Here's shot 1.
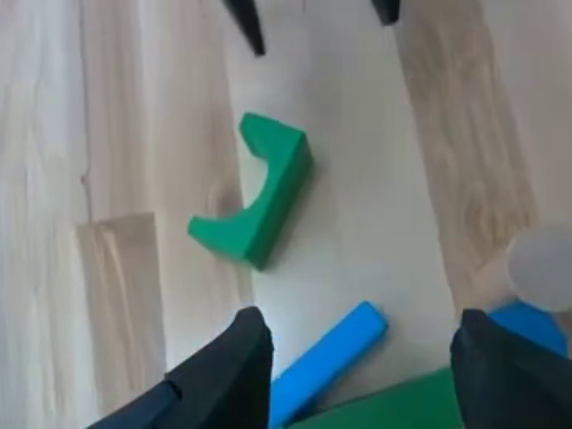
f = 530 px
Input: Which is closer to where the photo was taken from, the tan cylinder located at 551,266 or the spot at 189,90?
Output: the tan cylinder located at 551,266
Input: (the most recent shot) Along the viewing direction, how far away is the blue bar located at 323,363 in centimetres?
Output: 20.3 cm
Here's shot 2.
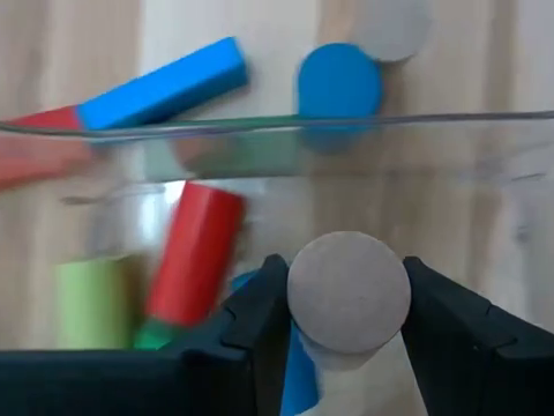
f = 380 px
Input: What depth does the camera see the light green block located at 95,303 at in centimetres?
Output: 15.9 cm
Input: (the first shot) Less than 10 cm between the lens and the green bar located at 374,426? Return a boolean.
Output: false
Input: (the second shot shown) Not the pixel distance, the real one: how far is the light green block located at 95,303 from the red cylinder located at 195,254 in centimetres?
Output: 4.6 cm
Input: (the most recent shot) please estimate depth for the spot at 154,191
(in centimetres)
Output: 18.9 cm
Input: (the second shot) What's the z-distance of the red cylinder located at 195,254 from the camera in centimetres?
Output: 15.7 cm
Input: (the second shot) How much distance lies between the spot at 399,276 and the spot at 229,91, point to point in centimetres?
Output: 13.5 cm
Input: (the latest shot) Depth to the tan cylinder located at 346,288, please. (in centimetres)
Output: 8.7 cm
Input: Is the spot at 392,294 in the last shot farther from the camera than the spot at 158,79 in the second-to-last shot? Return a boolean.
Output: false
